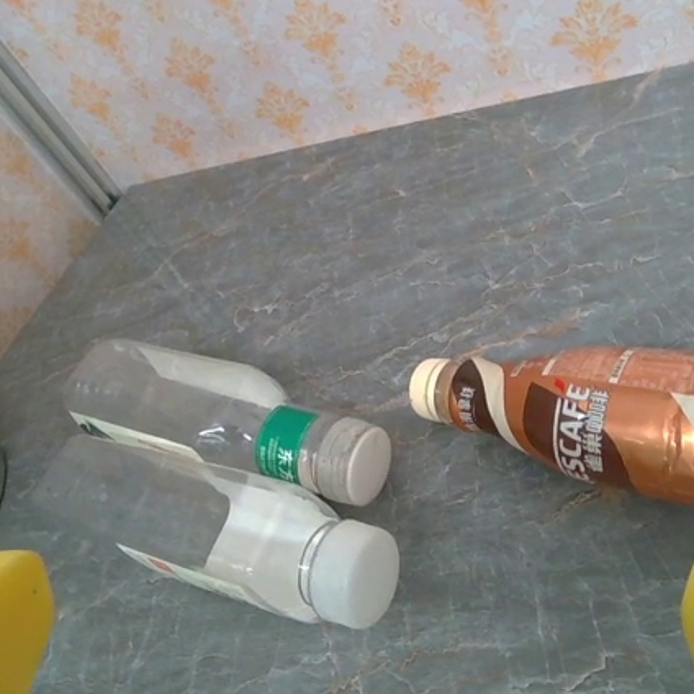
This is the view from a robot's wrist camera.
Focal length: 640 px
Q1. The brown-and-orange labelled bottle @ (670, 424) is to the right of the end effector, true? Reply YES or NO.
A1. YES

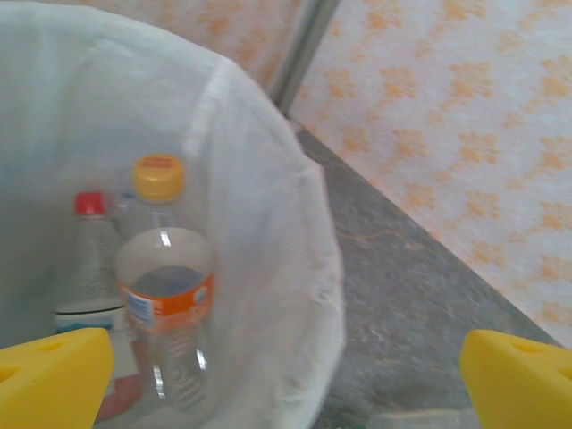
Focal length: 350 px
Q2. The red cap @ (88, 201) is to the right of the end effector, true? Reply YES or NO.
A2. NO

